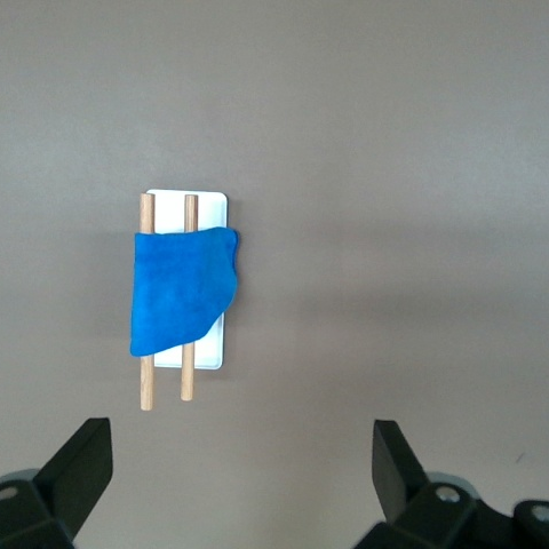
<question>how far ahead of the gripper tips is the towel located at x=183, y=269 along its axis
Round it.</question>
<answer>approximately 0.32 meters</answer>
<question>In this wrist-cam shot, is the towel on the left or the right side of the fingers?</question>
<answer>left</answer>
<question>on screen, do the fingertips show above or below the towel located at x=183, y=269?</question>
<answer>below</answer>
